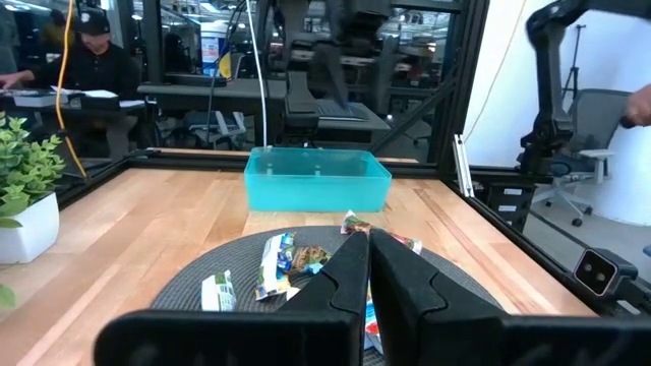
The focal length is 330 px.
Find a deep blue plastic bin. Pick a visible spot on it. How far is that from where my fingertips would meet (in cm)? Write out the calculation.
Where the fingertips would meet: pixel (359, 243), depth ≈ 11.0 cm
Deep blue plastic bin: pixel (301, 179), depth ≈ 55.2 cm
Forward = object depth - fingertip depth = 55.2 - 11.0 = 44.2 cm
Right of the fingertips ≈ -5.5 cm
Down from the fingertips ≈ -3.0 cm
Distance = √(forward² + right² + down²) = √(44.2² + (-5.5)² + (-3.0)²) = 44.6 cm
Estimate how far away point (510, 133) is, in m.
2.91
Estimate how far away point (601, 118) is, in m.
2.56
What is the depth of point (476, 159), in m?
3.02
